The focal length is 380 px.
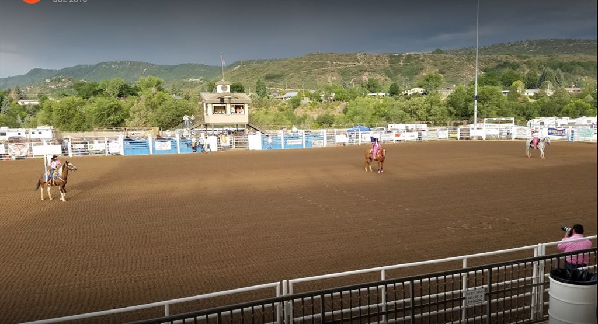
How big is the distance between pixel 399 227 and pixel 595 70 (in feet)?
29.8

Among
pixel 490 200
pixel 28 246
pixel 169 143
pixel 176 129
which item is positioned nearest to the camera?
pixel 28 246

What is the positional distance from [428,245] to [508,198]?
6.61 metres

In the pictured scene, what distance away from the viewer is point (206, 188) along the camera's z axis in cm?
1731

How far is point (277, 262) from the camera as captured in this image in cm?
835

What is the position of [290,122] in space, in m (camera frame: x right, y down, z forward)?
(-1.68, -7.78, 75.62)

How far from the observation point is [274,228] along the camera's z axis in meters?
11.0

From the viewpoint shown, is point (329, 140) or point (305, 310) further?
point (329, 140)

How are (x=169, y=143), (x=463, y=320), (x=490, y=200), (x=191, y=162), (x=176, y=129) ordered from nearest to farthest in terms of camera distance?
(x=463, y=320), (x=490, y=200), (x=191, y=162), (x=169, y=143), (x=176, y=129)

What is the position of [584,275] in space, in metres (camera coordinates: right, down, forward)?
(3.51, 1.40, 4.68)

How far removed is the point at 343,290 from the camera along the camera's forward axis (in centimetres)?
414

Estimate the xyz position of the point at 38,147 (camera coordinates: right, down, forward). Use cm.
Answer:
(-2202, -119, 3219)

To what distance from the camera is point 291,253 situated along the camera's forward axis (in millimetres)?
8906

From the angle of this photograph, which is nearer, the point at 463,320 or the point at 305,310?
the point at 463,320

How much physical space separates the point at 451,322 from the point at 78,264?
25.0 feet

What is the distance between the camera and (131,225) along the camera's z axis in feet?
37.5

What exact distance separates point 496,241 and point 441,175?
34.5 ft

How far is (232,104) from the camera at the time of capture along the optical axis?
54.6 metres

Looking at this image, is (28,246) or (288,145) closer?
(28,246)

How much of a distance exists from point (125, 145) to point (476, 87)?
38.6 metres

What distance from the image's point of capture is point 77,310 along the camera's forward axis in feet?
20.7

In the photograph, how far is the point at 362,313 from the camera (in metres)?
6.14

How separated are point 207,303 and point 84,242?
518 cm
